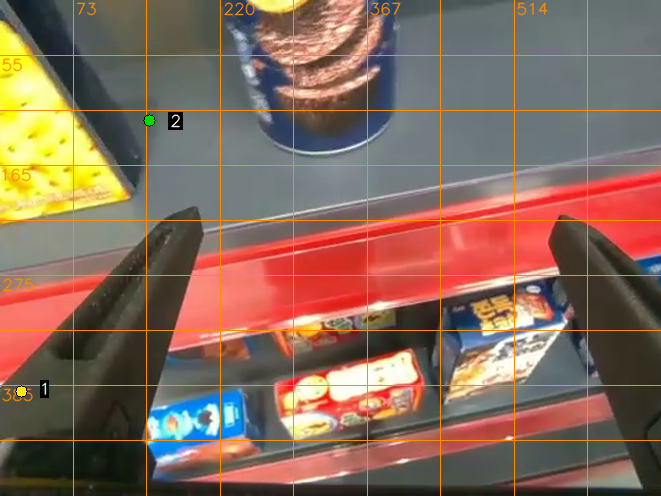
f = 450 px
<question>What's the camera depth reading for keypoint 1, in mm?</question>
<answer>approx. 71 millimeters</answer>
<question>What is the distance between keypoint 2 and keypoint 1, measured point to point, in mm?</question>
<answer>approx. 176 millimeters</answer>
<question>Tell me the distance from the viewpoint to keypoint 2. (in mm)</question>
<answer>approx. 220 millimeters</answer>
